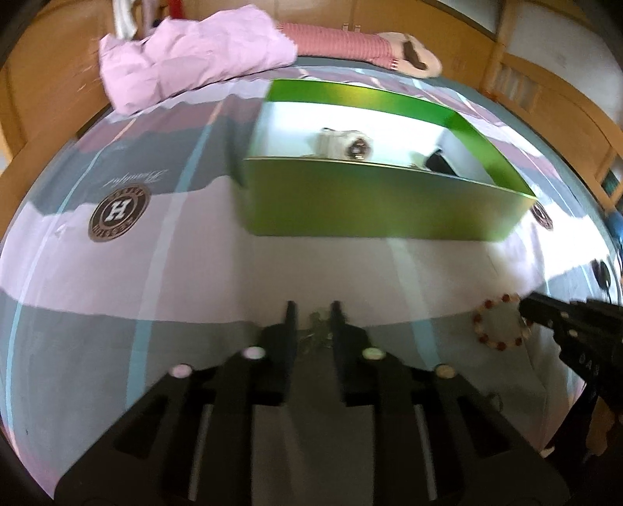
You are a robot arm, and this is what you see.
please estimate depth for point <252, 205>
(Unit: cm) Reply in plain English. The range from the camera to point <252, 205> is 16.3 cm.
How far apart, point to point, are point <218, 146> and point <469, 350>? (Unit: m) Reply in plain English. distance from point <218, 146> to point <469, 350> is roughly 0.338 m
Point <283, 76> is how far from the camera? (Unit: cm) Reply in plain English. The distance from the camera to point <283, 76> is 49.7 cm.
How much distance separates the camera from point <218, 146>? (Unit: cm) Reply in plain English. The depth of point <218, 146> is 26.5 cm.
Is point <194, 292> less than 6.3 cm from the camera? no
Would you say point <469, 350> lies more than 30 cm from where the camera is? no
